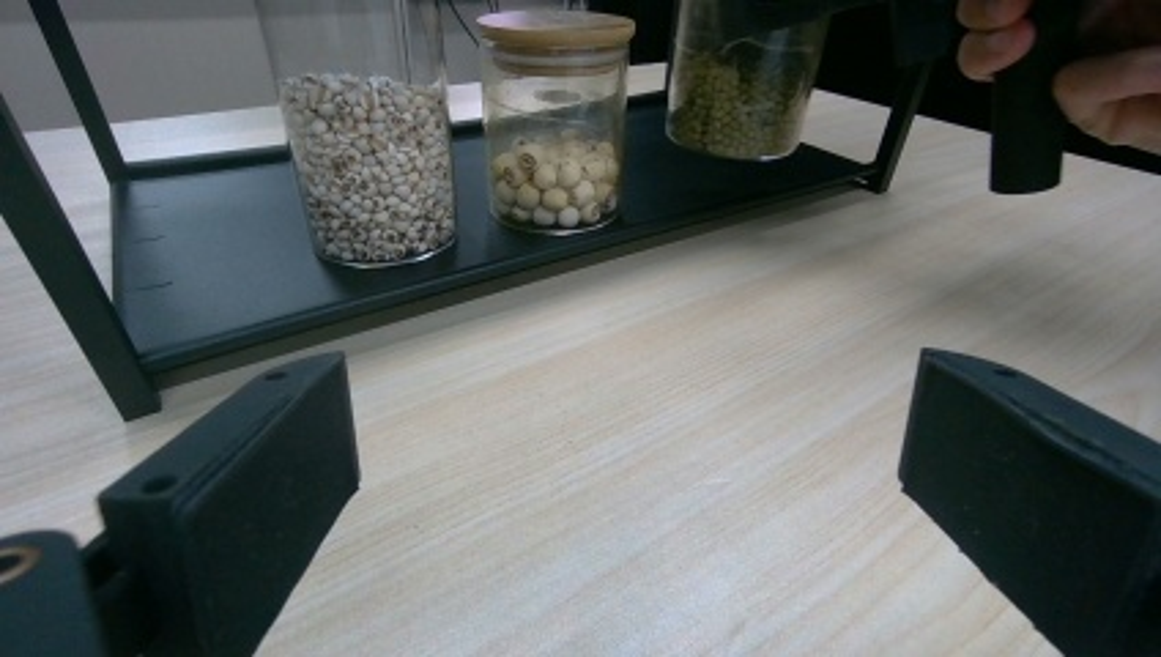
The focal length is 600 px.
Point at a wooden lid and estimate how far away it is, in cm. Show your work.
Location: (549, 28)
Edges: (483, 30), (633, 30)
Size in pixels = 633 - 483 = 150 px
Real size ≈ 6.4 cm
Depth = focal length × real size / size in pixels = 600 × 6.4 / 150 = 25.6 cm
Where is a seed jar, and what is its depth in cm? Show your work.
Location: (748, 42)
Edges: (672, 67), (811, 84)
Size in pixels = √((811 - 672)² + (84 - 67)²) = 140 px
Real size ≈ 6.5 cm
Depth = focal length × real size / size in pixels = 600 × 6.5 / 140 = 27.9 cm
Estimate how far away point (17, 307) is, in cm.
23.4
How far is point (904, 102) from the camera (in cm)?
33.0
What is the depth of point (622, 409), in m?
0.195
